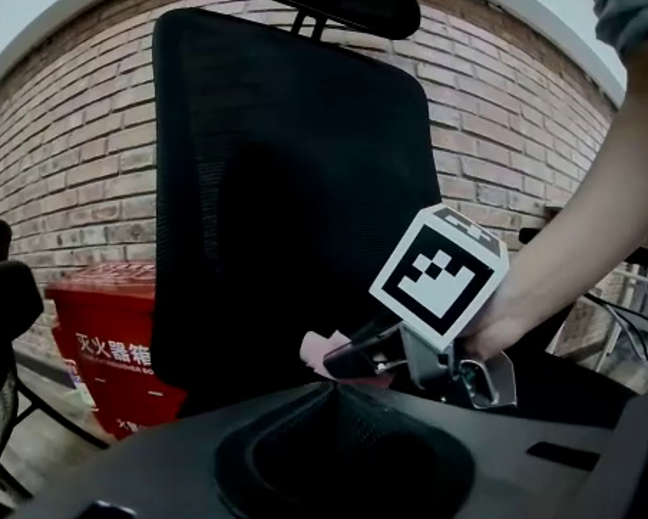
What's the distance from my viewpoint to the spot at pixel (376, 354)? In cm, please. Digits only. 17.0
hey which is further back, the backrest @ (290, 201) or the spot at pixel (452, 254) backrest @ (290, 201)
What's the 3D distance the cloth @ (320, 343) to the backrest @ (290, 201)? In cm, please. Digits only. 17.2
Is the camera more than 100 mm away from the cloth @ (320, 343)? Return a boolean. true
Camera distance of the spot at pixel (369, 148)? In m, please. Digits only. 0.323
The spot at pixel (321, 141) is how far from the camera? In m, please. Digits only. 0.288
